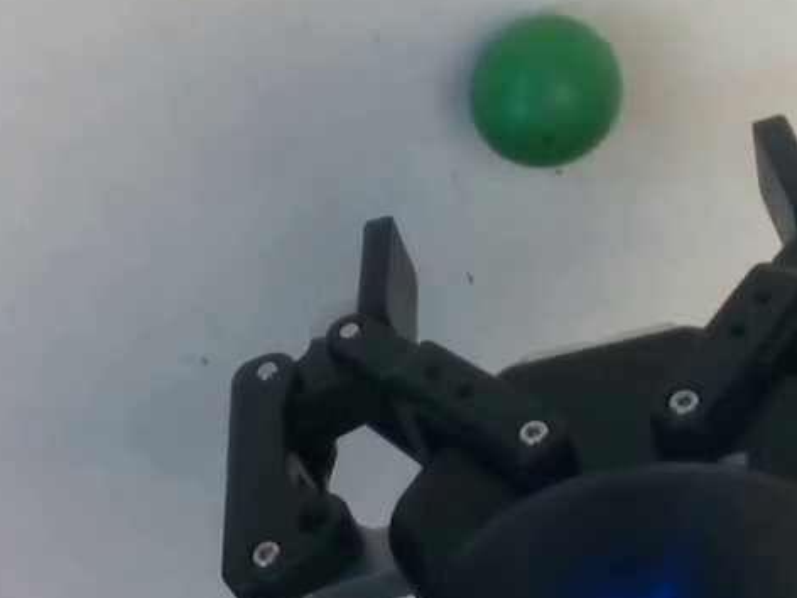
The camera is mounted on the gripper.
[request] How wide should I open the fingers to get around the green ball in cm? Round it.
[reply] 4 cm
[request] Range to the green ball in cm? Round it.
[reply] 28 cm
